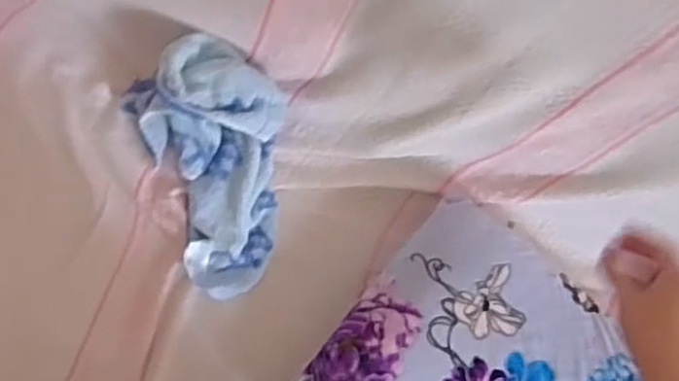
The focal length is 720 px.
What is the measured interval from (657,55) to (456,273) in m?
0.329

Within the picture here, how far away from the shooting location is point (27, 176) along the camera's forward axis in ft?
2.878

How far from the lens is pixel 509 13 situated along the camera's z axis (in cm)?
61.9

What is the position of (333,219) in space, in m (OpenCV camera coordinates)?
(-0.008, 0.036, 0.891)

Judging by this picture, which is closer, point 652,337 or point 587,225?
point 652,337

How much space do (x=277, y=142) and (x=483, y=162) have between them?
255 millimetres

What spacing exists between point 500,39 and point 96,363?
1.908 feet

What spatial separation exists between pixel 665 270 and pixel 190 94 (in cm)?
50.2

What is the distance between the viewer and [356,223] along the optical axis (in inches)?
35.28

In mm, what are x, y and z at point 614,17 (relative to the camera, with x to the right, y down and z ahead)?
(222, -139, 579)

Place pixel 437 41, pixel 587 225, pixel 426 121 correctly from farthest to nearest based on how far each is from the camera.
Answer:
1. pixel 587 225
2. pixel 426 121
3. pixel 437 41

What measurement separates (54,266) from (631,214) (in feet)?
2.290

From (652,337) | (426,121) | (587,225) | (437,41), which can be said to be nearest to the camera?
(652,337)

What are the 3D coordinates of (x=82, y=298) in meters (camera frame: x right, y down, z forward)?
(-0.313, 0.132, 0.871)

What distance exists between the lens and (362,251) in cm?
90.2

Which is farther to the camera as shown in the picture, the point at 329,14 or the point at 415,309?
the point at 415,309

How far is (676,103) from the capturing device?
2.097ft

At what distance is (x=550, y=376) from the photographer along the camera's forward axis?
809 millimetres

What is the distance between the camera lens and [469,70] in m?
0.702

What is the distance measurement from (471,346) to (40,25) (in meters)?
0.629

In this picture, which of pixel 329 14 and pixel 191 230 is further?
pixel 191 230

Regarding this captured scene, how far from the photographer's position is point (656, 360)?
0.493 meters

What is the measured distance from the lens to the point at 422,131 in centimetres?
80.7
